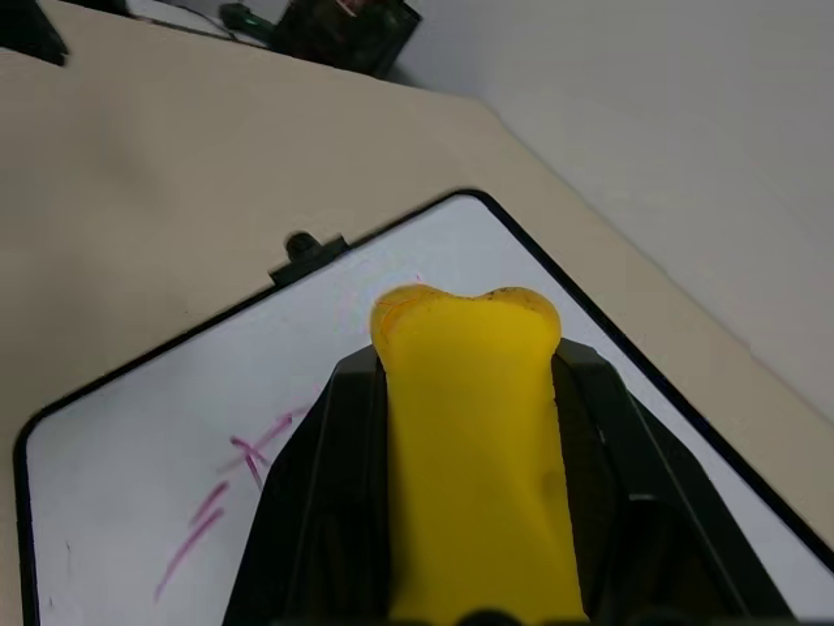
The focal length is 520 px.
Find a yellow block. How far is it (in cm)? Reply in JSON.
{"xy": [482, 540], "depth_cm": 7.2}
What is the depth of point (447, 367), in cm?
8.3
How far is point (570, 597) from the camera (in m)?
0.070
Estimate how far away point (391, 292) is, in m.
0.092
